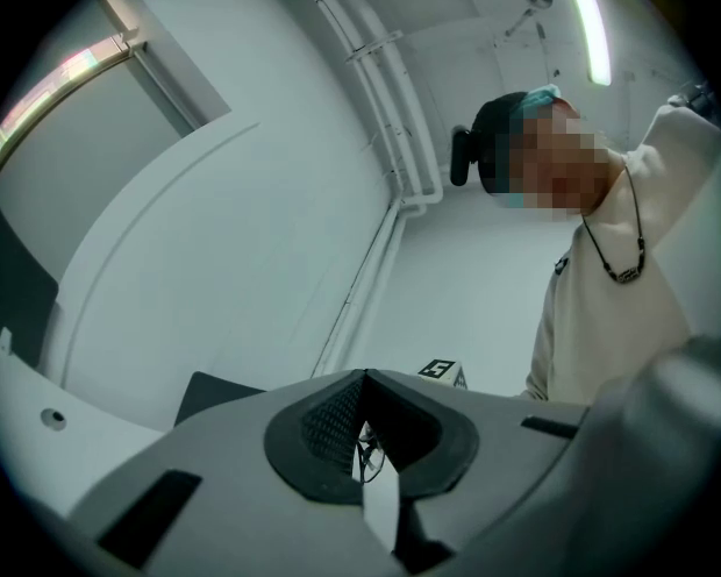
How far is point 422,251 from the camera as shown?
59.63 inches

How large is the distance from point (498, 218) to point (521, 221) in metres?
0.23

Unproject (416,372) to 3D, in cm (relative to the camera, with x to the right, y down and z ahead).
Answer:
(10.2, 15.3, 29.2)

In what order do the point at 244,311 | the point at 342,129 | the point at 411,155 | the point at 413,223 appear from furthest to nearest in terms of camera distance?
the point at 413,223 > the point at 411,155 > the point at 342,129 > the point at 244,311

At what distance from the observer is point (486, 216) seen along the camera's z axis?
147.1cm

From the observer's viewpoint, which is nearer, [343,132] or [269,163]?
[269,163]

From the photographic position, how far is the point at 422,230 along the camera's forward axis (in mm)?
1686

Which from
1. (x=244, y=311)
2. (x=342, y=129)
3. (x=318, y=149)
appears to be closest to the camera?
(x=244, y=311)

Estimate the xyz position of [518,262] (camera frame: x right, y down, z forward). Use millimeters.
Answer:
(1230, -202, 1089)

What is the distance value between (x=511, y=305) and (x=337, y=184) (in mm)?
1383

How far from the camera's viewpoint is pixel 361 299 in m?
1.16

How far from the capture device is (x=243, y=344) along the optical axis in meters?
0.60

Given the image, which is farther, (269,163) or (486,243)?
(486,243)

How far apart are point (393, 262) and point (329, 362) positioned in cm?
101.0

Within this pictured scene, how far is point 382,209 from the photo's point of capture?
4.898 feet

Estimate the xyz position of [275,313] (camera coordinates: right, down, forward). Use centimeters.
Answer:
(-37.5, 11.0, 72.5)

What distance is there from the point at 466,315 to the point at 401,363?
0.53 meters

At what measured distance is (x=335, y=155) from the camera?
3.142ft

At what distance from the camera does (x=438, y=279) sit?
4.221 ft

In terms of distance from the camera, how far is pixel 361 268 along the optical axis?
1.27 m

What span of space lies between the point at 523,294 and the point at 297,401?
4.749 ft

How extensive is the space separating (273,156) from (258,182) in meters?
0.16

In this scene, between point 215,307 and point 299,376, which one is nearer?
point 215,307
